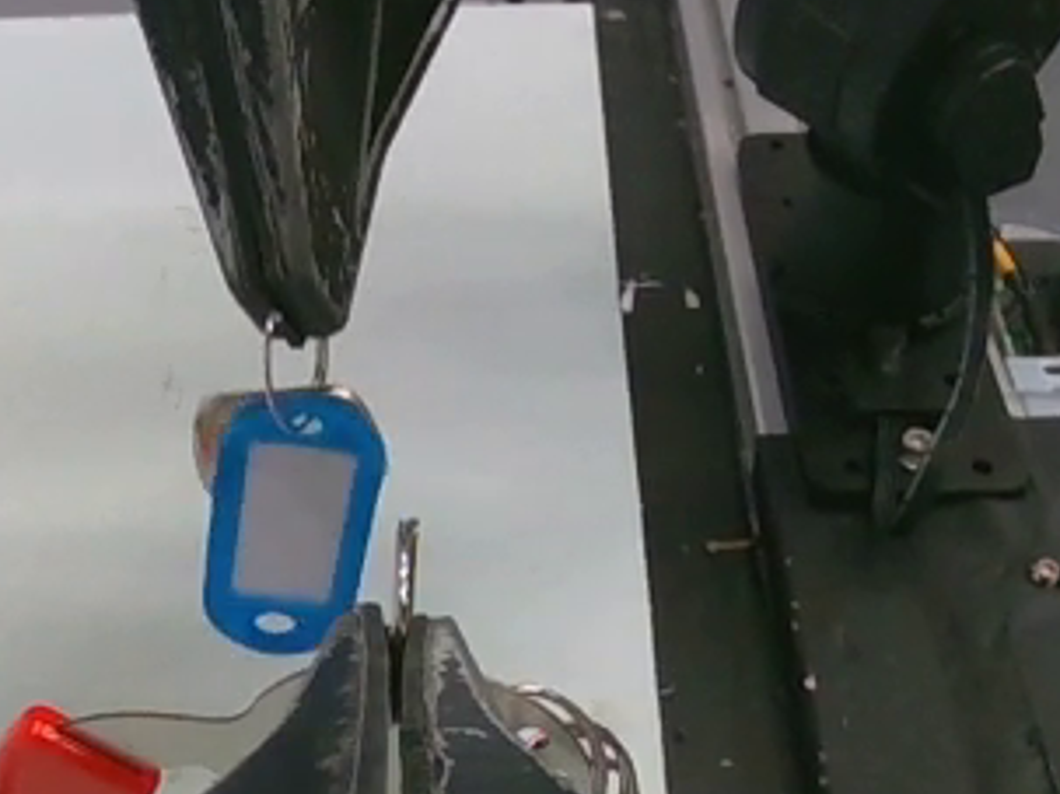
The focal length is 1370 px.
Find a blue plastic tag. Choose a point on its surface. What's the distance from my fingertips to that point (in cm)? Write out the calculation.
Where the fingertips would meet: pixel (394, 649), depth: about 14.9 cm
Blue plastic tag: pixel (302, 466), depth: about 17.1 cm
Ahead = object depth - fingertip depth = 17.1 - 14.9 = 2.2 cm
Right of the fingertips: about -1.2 cm
Down from the fingertips: about -2.0 cm
Distance = sqrt(ahead^2 + right^2 + down^2) = sqrt(2.2^2 + (-1.2)^2 + (-2.0)^2) = 3.2 cm
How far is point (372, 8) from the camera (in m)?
0.179
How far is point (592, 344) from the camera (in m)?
0.492
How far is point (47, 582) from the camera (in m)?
0.429
